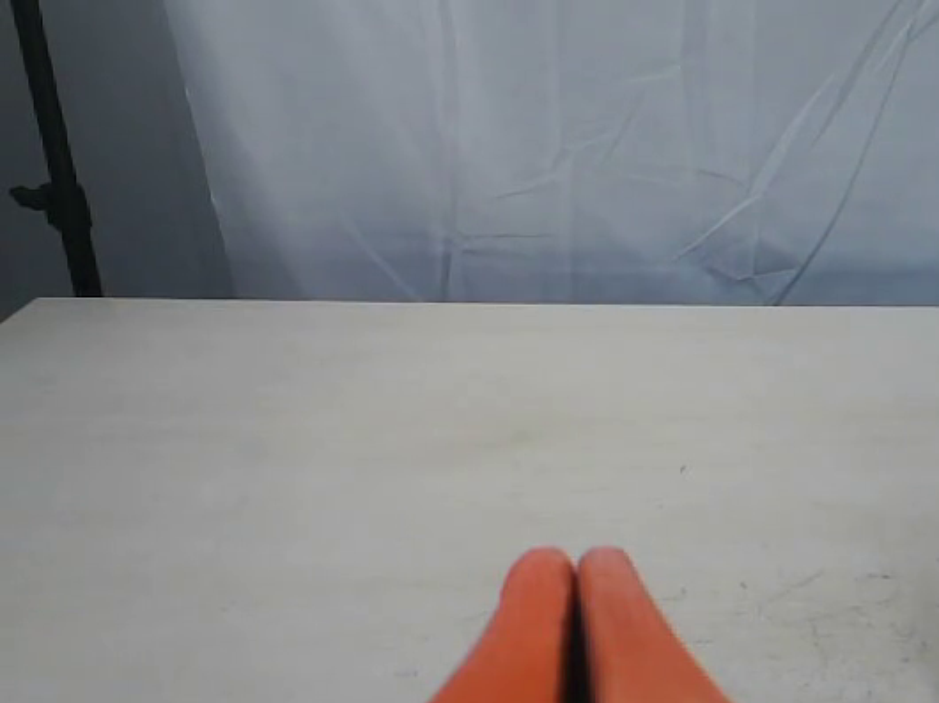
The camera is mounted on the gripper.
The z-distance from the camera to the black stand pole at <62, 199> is 697 mm.
